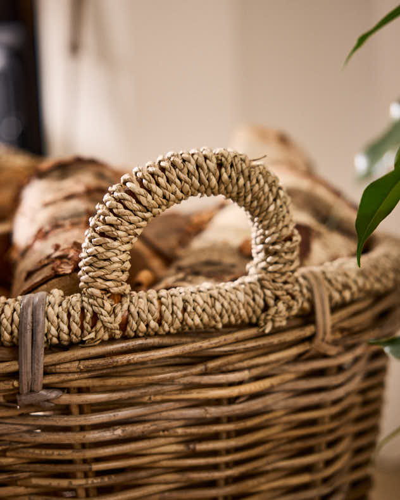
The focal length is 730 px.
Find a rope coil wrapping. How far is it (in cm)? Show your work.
Location: (171, 192)
Edges: (83, 243), (298, 242)
Size in the image = sqrt((298 - 83)**2 + (243 - 242)**2) = 215 px
Actual size ~ 17.0 cm
Depth = focal length * actual size / size in the image = 730 * 17.0 / 215 = 57.7 cm
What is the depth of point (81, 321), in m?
0.568
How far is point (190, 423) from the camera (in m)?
0.613
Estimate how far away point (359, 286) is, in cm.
65.5
